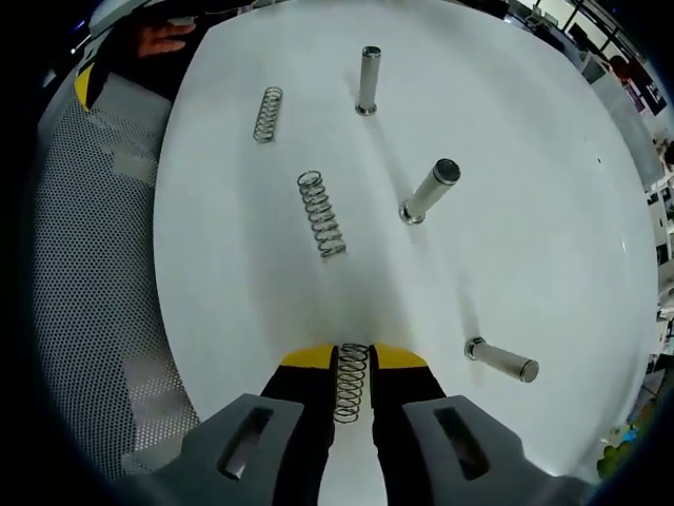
### I want to know how far the spring located at 353,383 is from the camera.
[A] 23.6cm
[B] 11.5cm
B

### Taking depth into account, what's the distance between the spring located at 353,383 and the surface at 189,142?
[A] 11.9cm
[B] 23.1cm
[C] 44.7cm
[D] 6.1cm
B

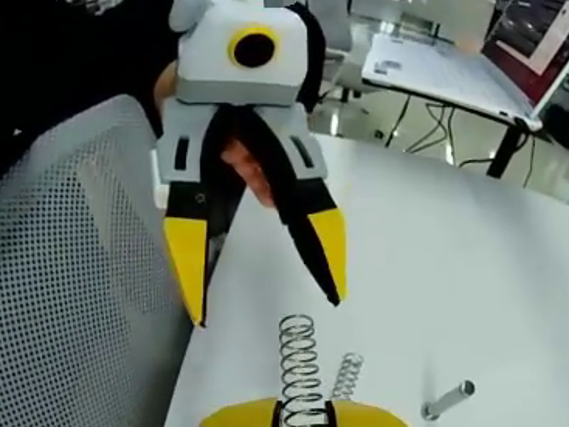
### I want to know how far the surface at 324,269 is from the camera.
[A] 16.1cm
[B] 36.0cm
[C] 24.1cm
[D] 53.8cm
A

### Taking depth into account, what's the distance between the surface at 324,269 and the surface at 405,263?
[A] 20.1cm
[B] 9.6cm
[C] 42.0cm
[D] 88.1cm
A

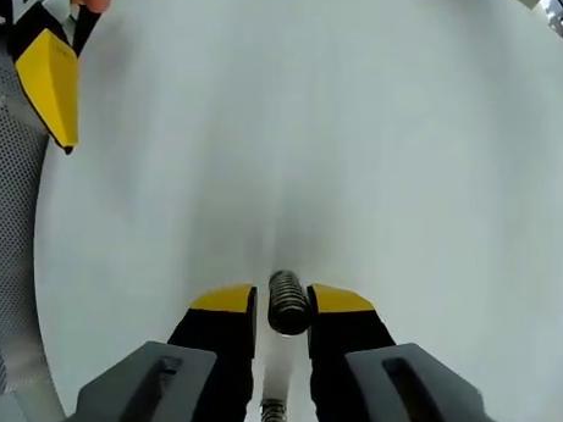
### I want to know how far the spring located at 288,310 is from the camera.
[A] 5.1cm
[B] 9.0cm
[C] 15.8cm
[D] 2.9cm
B

### Taking depth into account, what's the distance between the white table located at 359,106 and the spring located at 288,310?
[A] 26.9cm
[B] 12.5cm
B

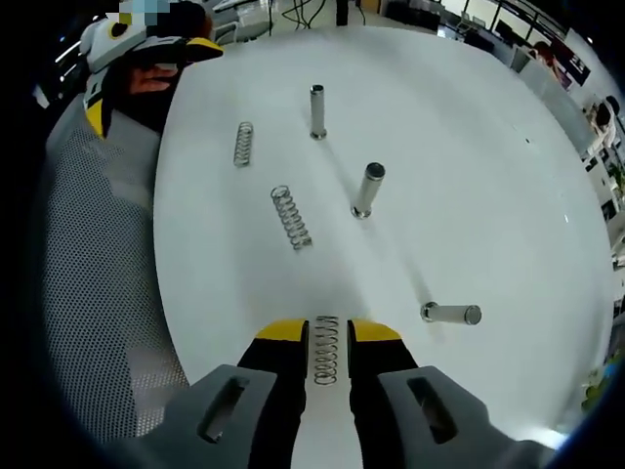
### I want to know how far the surface at 426,276 is from the camera.
[A] 25.5cm
[B] 14.5cm
B

### Taking depth into account, what's the distance between the silver spring located at 327,348 and the surface at 376,224?
[A] 10.1cm
[B] 4.6cm
A

